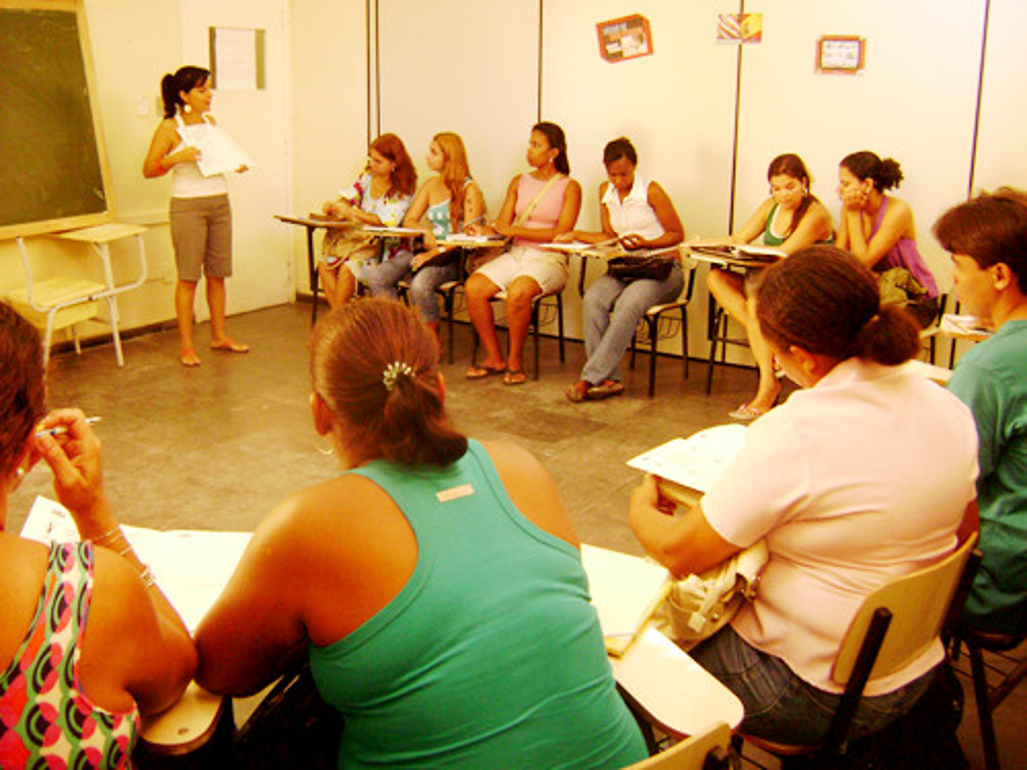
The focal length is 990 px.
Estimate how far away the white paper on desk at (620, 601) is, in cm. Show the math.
Opposite edges: (617, 551), (617, 658)
True size ~ 18.0 cm
Size in the image = 658 - 551 = 107 px
Distance = focal length * true size / size in the image = 990 * 18.0 / 107 = 166.5 cm
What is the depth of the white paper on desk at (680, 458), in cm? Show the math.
Opposite edges: (629, 467), (748, 428)
True size ~ 24.7 cm
Size in the image = sqrt((748 - 629)**2 + (467 - 428)**2) = 125 px
Distance = focal length * true size / size in the image = 990 * 24.7 / 125 = 195.6 cm
